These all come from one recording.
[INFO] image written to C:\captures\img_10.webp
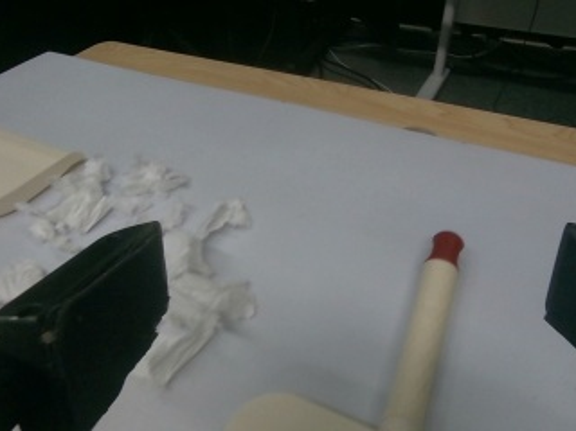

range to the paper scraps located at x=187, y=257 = 26.2 centimeters
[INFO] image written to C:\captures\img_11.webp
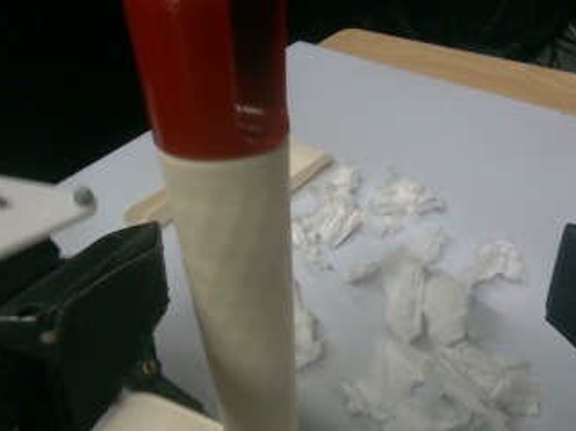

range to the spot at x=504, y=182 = 30.1 centimeters
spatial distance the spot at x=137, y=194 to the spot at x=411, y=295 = 32.2 centimeters
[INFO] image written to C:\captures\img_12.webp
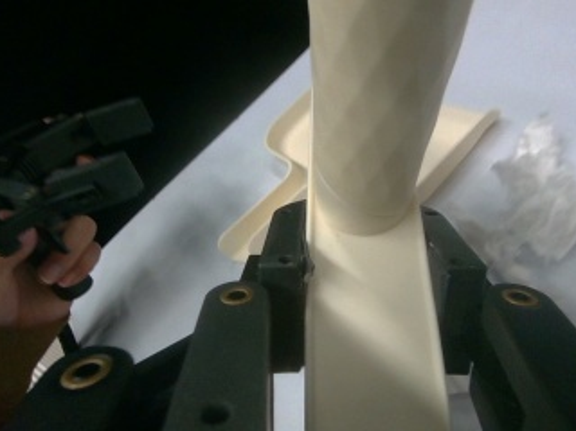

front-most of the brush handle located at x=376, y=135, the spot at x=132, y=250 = the brush handle located at x=376, y=135
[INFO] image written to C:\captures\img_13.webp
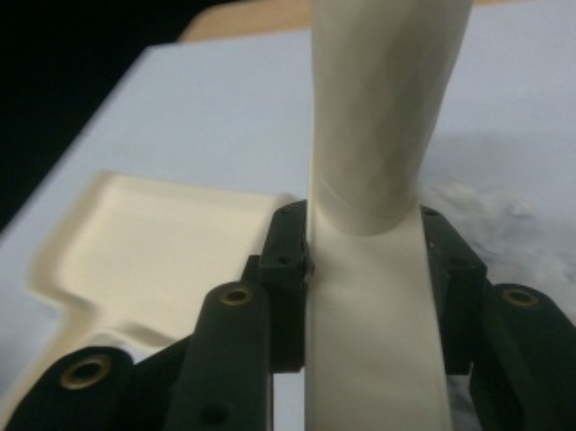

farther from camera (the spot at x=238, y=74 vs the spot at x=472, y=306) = the spot at x=238, y=74
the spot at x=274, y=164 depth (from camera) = 25.4 centimeters
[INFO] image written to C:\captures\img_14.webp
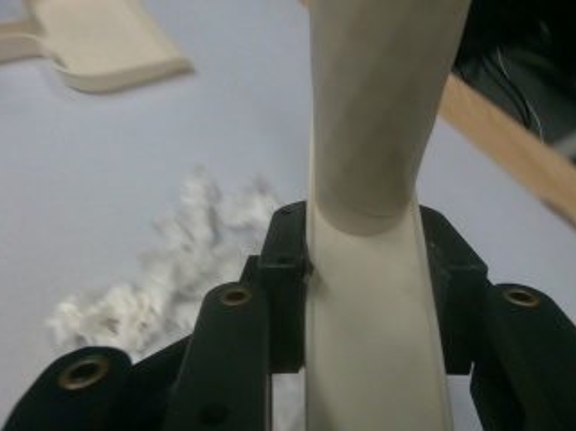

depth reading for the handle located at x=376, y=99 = 6.1 centimeters
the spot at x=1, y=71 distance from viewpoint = 33.4 centimeters
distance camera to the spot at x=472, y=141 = 36.6 centimeters
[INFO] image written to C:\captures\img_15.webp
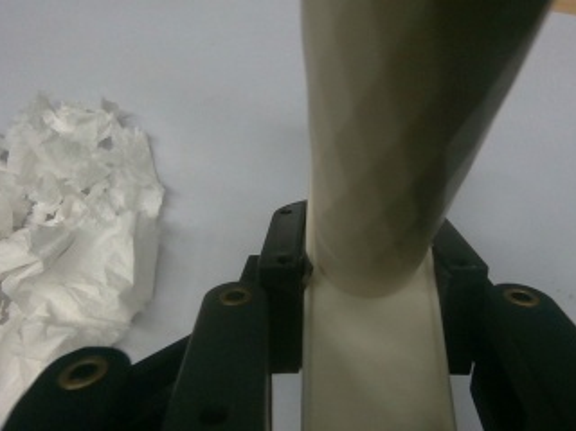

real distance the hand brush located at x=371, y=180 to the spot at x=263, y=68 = 21.3 centimeters
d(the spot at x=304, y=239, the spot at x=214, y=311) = 2.9 centimeters
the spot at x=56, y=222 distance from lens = 17.7 centimeters
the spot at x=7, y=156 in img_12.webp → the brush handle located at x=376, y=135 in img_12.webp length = 25.9 centimeters
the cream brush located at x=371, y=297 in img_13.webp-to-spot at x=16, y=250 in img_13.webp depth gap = 25.5 centimeters
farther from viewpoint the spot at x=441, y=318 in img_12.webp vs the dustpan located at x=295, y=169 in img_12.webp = the dustpan located at x=295, y=169 in img_12.webp
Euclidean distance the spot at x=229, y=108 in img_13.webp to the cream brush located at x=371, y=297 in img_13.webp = 26.1 centimeters
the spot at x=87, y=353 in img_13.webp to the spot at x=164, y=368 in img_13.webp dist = 1.2 centimeters
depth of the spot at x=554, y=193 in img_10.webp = 31.0 centimeters
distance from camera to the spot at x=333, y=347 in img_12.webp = 7.5 centimeters
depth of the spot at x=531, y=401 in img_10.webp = 20.5 centimeters
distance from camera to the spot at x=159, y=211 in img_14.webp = 26.4 centimeters
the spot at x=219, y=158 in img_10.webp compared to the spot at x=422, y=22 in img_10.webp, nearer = the spot at x=219, y=158 in img_10.webp
